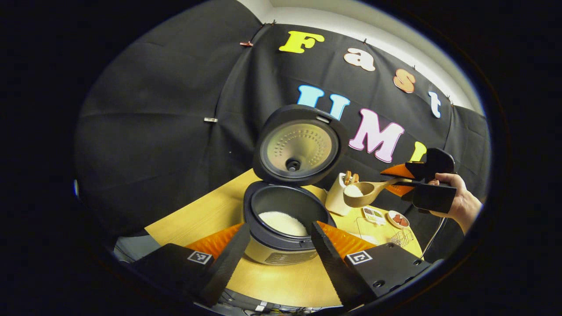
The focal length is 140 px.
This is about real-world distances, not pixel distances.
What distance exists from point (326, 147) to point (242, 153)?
0.69m

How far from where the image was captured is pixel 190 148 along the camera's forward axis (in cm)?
72.1

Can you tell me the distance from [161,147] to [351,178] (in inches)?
38.42

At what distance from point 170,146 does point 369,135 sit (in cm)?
118.1

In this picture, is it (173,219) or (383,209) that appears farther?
(383,209)

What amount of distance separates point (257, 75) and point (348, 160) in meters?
0.88

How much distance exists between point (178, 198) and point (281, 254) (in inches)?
33.23

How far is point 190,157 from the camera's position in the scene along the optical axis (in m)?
0.74

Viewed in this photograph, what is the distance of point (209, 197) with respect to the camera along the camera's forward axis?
43.4 centimetres

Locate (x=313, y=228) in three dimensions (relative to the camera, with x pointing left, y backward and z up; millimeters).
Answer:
(-36, -136, -86)

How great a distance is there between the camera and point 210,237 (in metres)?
0.10

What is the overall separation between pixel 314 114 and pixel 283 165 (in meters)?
0.18

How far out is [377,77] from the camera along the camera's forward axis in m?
0.65

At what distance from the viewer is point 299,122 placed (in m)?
0.28

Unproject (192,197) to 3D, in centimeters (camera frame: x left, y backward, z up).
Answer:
(63.6, -83.2, -30.4)

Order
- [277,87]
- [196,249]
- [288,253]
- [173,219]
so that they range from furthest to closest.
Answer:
[277,87] → [173,219] → [288,253] → [196,249]

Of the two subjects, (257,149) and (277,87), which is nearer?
(257,149)

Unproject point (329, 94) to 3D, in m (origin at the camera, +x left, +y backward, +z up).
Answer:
(-0.307, -0.760, 0.474)

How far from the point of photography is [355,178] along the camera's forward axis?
1.877 feet

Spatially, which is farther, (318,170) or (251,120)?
(251,120)

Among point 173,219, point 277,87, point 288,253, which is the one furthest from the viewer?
point 277,87

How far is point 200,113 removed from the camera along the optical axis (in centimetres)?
70.6

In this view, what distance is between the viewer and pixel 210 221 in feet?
1.10
